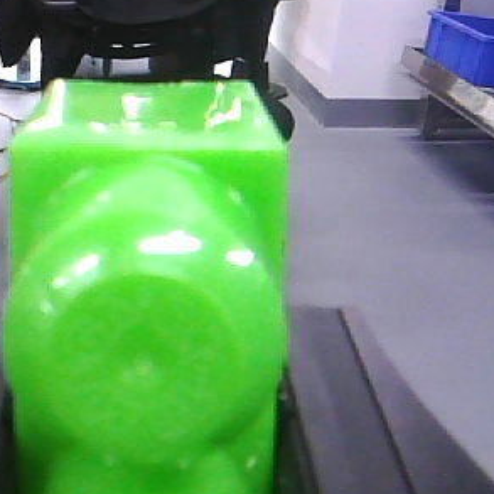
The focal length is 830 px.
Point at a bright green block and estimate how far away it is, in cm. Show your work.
Position in the image: (145, 314)
Opposite edges: (2, 323), (287, 323)
Span in pixels = 287 - 2 = 285 px
Physical span ≈ 3.0 cm
Depth = focal length · physical span / span in pixels = 830 · 3.0 / 285 = 8.7 cm
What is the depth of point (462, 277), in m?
2.140
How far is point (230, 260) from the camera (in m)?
0.085
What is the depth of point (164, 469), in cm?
8.7
